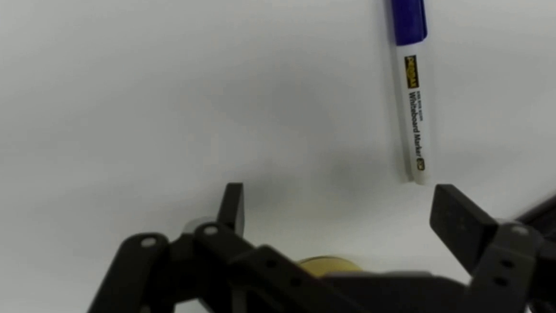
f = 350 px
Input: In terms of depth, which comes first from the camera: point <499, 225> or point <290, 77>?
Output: point <499, 225>
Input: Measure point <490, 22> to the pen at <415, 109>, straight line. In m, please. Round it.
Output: roughly 0.07 m
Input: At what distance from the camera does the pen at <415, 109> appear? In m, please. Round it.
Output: roughly 0.23 m
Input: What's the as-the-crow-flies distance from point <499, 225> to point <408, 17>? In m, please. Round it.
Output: roughly 0.13 m
